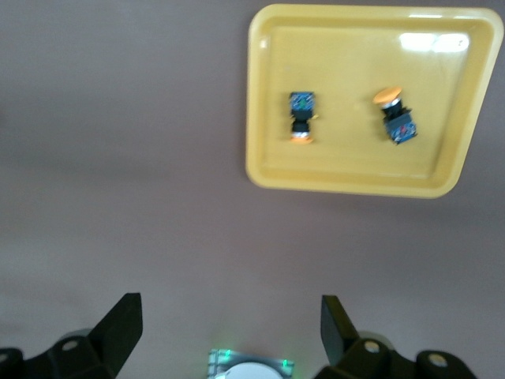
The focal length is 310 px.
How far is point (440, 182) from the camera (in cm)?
48.2
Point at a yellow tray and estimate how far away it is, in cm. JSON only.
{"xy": [335, 51], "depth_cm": 44.5}
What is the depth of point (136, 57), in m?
0.472
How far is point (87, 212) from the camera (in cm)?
58.7
